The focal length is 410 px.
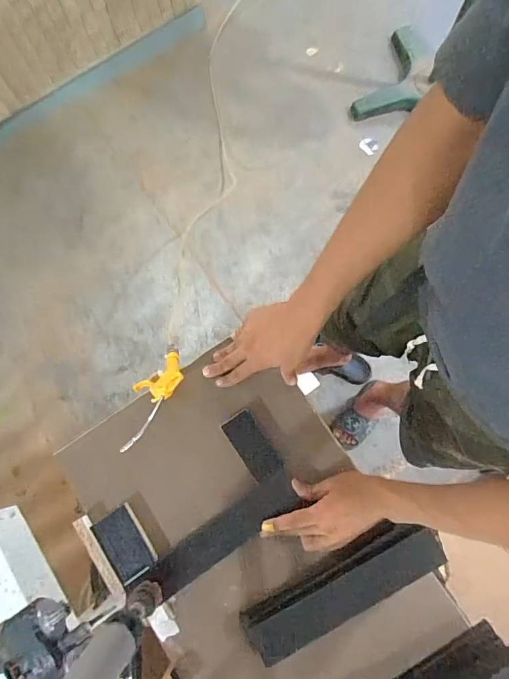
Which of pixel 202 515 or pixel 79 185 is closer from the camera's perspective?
pixel 202 515

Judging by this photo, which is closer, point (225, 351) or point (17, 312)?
point (225, 351)

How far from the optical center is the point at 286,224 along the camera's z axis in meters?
1.89

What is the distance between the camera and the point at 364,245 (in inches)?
18.62

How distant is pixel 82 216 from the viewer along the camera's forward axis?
6.014 ft

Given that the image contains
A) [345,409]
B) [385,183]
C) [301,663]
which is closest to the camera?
[385,183]

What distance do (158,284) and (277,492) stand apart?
1.33m

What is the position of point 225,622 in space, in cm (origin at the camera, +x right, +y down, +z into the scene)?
(-4.4, 42.4, 61.1)

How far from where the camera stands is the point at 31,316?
1.81 metres

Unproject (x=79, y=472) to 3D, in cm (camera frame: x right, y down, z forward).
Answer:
(-27.4, 20.9, 64.3)

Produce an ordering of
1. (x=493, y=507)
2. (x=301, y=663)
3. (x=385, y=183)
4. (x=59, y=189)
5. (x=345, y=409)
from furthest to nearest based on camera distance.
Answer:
(x=59, y=189) → (x=345, y=409) → (x=301, y=663) → (x=493, y=507) → (x=385, y=183)

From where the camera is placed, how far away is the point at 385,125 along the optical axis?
1975 millimetres

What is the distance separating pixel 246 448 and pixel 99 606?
0.82 metres

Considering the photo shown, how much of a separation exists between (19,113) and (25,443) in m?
1.34

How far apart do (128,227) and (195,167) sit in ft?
1.38

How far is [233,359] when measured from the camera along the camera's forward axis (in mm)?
648

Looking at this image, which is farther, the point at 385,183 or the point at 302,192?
the point at 302,192

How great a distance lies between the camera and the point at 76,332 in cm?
170.8

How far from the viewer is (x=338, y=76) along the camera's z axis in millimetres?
2152

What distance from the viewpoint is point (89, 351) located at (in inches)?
67.18

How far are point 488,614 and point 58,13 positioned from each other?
2591mm

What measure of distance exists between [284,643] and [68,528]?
132.4cm

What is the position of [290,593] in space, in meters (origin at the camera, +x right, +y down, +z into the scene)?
(0.052, 0.363, 0.581)
